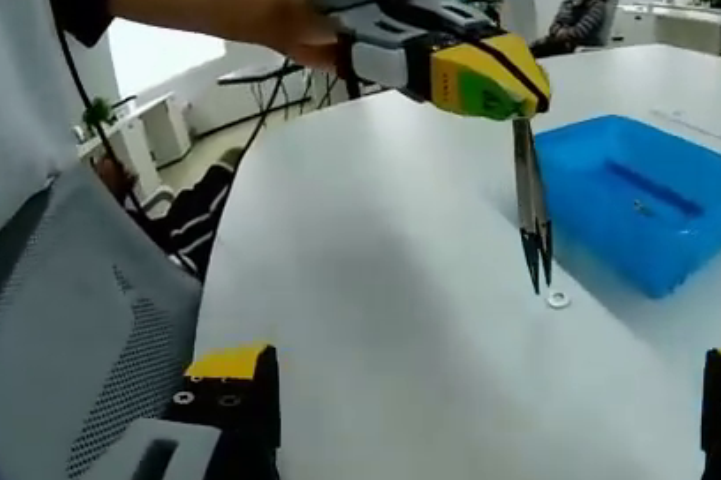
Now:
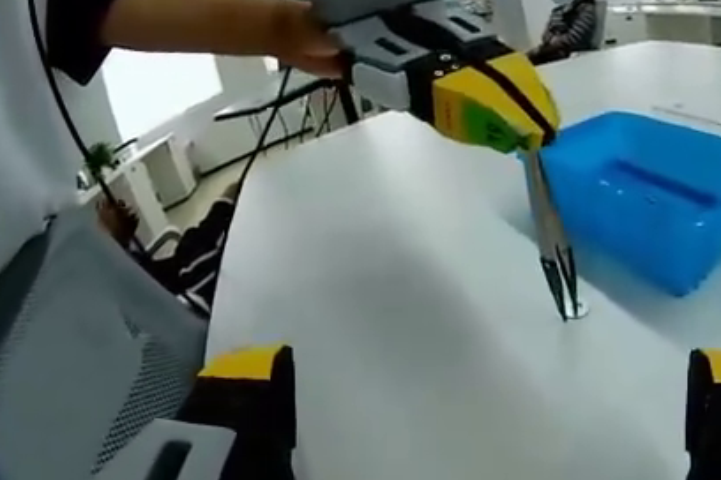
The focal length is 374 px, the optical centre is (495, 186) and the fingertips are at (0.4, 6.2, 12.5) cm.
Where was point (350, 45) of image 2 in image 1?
[350, 27]
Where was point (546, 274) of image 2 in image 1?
[524, 247]
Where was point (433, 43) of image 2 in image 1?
[430, 25]
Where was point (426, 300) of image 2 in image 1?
[410, 283]
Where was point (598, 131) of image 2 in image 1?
[594, 133]
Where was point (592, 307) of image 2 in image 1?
[572, 300]
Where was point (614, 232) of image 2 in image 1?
[599, 230]
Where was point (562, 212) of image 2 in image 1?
[548, 196]
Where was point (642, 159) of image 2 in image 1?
[635, 164]
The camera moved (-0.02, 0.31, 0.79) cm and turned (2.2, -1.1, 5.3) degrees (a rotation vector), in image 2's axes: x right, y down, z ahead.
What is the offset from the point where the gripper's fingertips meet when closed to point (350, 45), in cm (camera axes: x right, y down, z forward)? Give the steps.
Match in image 1: (350, 27)
Lens distortion: large, but it mostly cancels out here
With the camera's turn undone = (350, 27) rotated by (-2.2, 1.1, -5.3) degrees = (347, 58)
Shift in y = 58 - 45 = 13 px
Pixels from centre = 58 - 186 = -128 px
Depth = (focal length × move down - pixels from centre × move ahead) / shift = (374 × 0.31 - (-128) × 0.79) / 13 = (115.94 - (-101.12)) / 13 = 217.06 / 13 = 16.7 cm
Right of the camera ≈ -7.2 cm
Down from the camera ≈ -7.1 cm
Offset = (right, down, depth) - fingertips = (-7.2, -7.1, 16.7) - (0.4, 6.2, 12.5) = (-7.6, -13.3, 4.2) cm
Between the fingers? no
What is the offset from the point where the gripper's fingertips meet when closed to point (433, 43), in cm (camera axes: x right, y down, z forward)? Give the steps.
Match in image 1: (430, 25)
Lens distortion: too large to triangulate
Estimated depth ≈ 18.9 cm
Right of the camera ≈ -3.3 cm
Down from the camera ≈ -7.7 cm
Offset = (right, down, depth) - fingertips = (-3.3, -7.7, 18.9) - (0.4, 6.2, 12.5) = (-3.7, -13.9, 6.4) cm
Between the fingers? no
